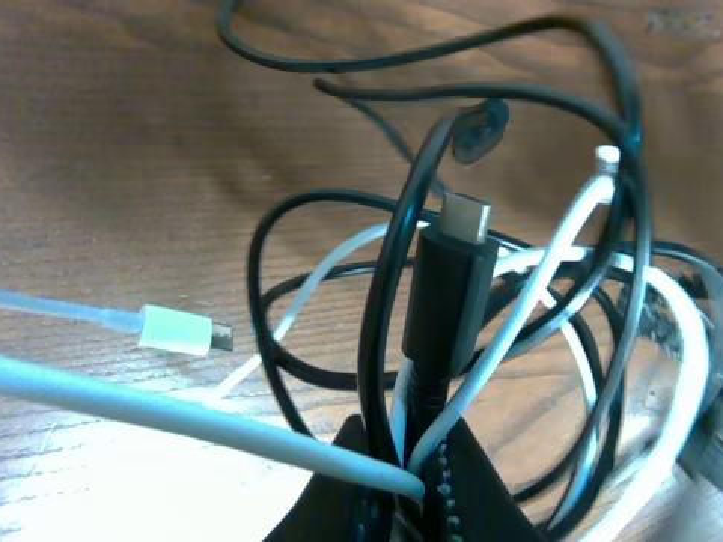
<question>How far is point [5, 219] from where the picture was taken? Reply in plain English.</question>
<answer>The z-distance from the camera to point [5, 219] is 18.9 cm.</answer>
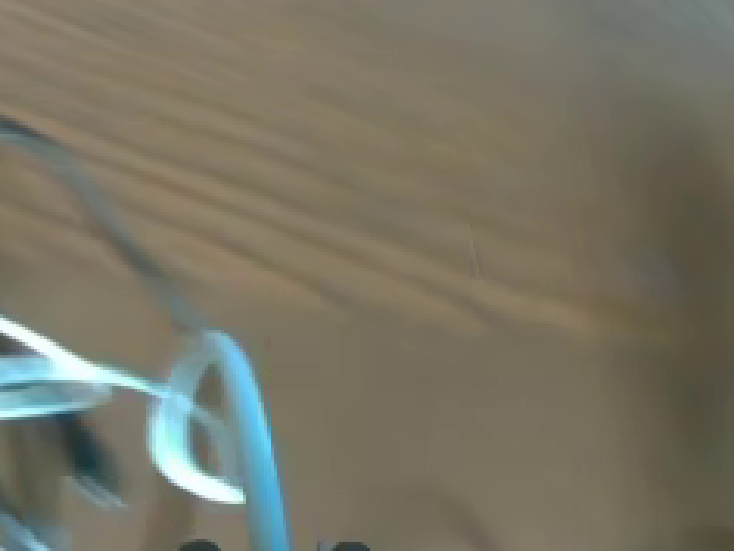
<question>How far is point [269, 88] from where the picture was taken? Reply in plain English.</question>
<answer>The z-distance from the camera to point [269, 88] is 42.5 cm.</answer>
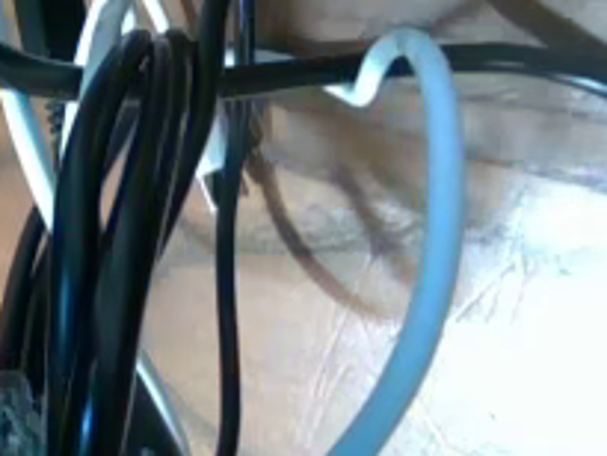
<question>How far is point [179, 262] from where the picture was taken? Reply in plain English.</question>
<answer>The z-distance from the camera to point [179, 262] is 20.3 cm.</answer>
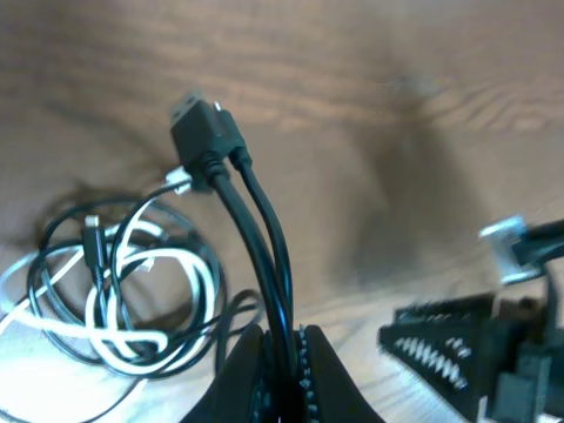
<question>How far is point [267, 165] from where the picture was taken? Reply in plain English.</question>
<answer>The z-distance from the camera to point [267, 165] is 30.6 cm.</answer>
